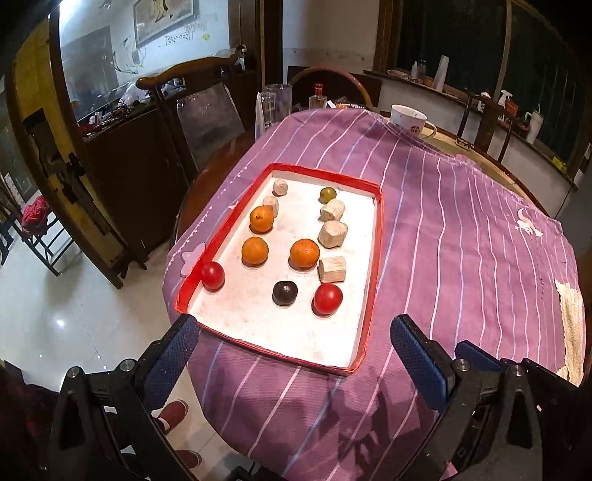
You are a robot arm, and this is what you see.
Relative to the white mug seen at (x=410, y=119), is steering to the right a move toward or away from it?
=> toward
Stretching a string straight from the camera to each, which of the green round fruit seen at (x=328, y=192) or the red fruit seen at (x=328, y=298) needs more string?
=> the green round fruit
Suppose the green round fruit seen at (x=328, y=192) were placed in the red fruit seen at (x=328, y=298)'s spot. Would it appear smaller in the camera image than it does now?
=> no
